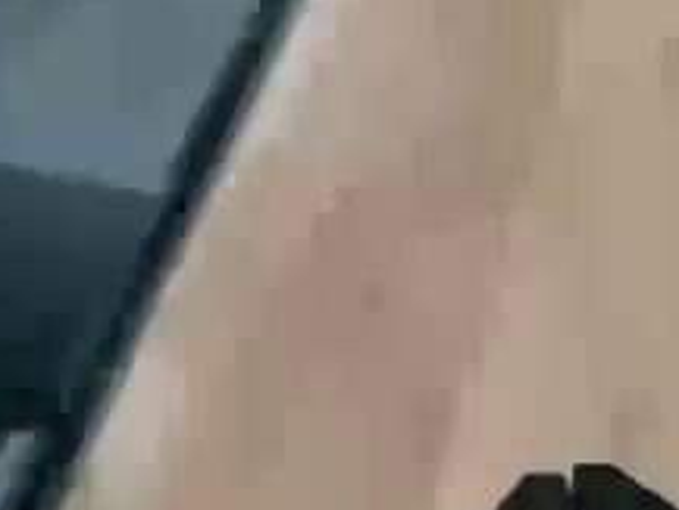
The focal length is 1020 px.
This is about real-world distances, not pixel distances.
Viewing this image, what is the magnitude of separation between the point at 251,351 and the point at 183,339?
0.90 inches

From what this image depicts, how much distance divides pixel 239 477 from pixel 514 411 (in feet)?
0.23

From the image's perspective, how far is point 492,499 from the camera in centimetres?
22.3

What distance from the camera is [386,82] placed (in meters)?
0.33

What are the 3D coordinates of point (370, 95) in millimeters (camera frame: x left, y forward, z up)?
(-11, 327, 49)

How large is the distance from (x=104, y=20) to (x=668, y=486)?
171.8 centimetres

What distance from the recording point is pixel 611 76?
29.8 cm

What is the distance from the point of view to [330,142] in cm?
31.9

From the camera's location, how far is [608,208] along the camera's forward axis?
0.27 meters

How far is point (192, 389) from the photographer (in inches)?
10.74

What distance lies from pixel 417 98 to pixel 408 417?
0.378 ft

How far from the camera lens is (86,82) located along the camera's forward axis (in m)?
1.71

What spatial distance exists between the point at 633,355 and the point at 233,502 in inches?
4.03

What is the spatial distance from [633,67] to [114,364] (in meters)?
0.17

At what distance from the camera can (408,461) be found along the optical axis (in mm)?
236

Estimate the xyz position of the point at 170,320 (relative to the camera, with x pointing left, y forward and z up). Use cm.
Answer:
(4.6, 29.2, -1.9)

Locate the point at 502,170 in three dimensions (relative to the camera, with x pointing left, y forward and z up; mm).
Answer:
(-47, 287, 24)

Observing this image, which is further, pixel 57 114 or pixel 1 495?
pixel 57 114

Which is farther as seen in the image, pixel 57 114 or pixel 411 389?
pixel 57 114

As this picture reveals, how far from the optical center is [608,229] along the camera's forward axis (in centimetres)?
26.2
